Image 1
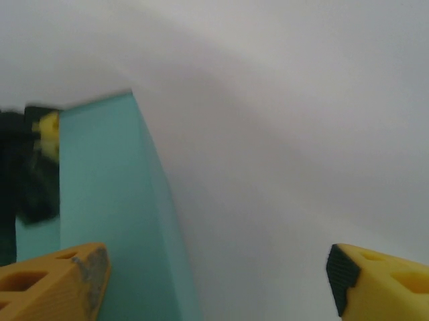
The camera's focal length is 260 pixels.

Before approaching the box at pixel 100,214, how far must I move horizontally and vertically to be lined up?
Left by 48 millimeters, then up by 7 millimeters.
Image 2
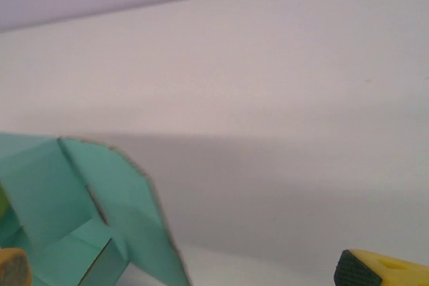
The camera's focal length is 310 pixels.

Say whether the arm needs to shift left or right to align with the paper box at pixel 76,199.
Left.
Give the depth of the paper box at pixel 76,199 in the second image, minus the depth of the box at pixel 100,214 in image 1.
76 millimeters.
